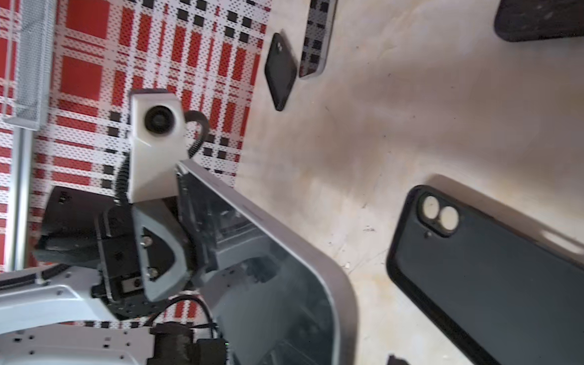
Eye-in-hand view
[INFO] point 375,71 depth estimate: 33.4 cm
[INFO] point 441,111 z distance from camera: 25.0 cm
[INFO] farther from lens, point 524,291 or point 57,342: Point 57,342
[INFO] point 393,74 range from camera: 30.9 cm
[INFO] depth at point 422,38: 28.0 cm
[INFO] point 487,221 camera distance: 20.0 cm
